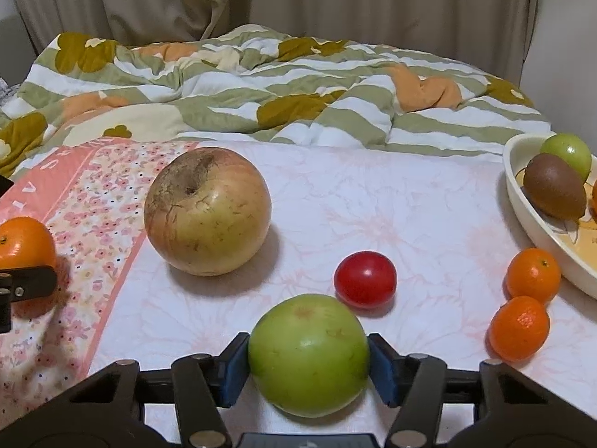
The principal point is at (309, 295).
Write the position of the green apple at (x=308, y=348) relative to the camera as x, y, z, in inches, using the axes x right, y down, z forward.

(0.0, 1.1, 4.4)

